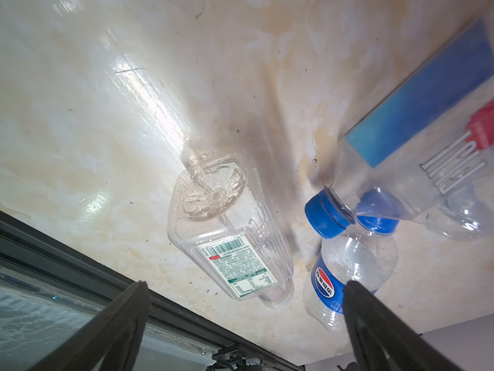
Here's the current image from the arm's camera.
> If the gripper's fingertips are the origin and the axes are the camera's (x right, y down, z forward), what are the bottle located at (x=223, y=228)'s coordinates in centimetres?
[-1.0, -2.6, 1.4]
